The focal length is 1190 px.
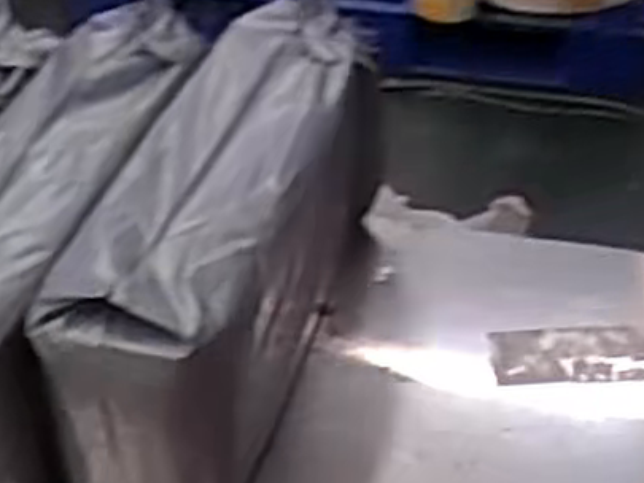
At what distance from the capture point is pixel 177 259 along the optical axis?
585 mm

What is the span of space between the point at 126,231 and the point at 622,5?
88.75 inches

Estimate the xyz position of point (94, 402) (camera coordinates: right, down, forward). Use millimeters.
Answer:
(-109, 78, 573)

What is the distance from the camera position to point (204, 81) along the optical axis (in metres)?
0.72

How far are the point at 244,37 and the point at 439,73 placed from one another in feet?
5.81

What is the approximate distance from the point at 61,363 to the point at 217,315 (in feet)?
0.25

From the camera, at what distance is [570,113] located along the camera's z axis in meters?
2.43

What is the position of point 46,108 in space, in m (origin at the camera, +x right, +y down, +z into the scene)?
(-0.154, -0.074, 0.667)

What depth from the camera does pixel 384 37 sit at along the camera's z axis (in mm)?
2420

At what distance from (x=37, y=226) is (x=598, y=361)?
33.6cm

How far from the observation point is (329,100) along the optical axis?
0.69m

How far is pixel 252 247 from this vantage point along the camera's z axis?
1.932 feet

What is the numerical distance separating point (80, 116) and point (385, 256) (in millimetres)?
240

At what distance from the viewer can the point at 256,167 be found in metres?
0.64

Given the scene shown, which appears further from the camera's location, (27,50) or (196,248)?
(27,50)

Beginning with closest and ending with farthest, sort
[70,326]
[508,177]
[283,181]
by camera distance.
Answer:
1. [70,326]
2. [283,181]
3. [508,177]

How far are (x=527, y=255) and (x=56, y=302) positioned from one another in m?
0.36

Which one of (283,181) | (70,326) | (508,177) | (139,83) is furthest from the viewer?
(508,177)

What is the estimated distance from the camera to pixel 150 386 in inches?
22.80

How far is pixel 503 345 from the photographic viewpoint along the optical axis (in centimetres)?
72.8

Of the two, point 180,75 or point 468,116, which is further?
point 468,116

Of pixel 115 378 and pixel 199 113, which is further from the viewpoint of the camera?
pixel 199 113

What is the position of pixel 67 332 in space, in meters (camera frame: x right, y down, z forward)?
(-0.115, 0.041, 0.540)
